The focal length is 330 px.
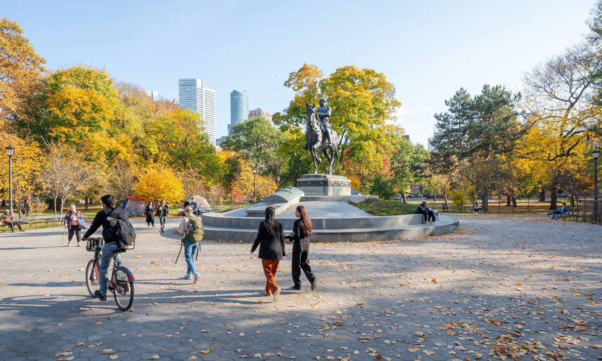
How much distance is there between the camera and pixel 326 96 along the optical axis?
30.2 metres

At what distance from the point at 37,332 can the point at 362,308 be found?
4.57 m

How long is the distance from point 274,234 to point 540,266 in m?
7.29

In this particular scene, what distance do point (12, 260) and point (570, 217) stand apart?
1188 inches

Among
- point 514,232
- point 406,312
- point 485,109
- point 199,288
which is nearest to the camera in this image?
point 406,312

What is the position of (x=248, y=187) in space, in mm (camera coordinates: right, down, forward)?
(-6190, 865, 39375)

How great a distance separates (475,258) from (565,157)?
78.9 ft

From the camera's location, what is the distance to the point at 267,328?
179 inches

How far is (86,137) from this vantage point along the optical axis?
30.4 m

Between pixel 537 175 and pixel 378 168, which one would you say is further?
pixel 378 168

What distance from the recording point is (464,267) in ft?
27.4

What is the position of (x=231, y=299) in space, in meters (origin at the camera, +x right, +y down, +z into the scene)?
(-1.22, 2.07, 5.83)

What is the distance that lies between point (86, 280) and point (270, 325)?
3.56 m

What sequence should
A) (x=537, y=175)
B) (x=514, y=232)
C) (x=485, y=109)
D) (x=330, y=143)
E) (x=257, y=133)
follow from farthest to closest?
(x=257, y=133) → (x=485, y=109) → (x=537, y=175) → (x=330, y=143) → (x=514, y=232)

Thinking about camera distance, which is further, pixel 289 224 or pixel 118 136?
pixel 118 136

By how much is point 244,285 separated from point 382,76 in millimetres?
28939

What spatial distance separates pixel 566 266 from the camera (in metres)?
8.48

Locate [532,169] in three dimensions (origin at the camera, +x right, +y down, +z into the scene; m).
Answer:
(22.25, -1.03, 32.12)

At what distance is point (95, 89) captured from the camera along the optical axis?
32250 millimetres

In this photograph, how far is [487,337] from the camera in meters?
4.32

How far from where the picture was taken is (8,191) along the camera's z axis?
22781mm

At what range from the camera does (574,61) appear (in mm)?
26422

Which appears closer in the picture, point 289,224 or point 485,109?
point 289,224
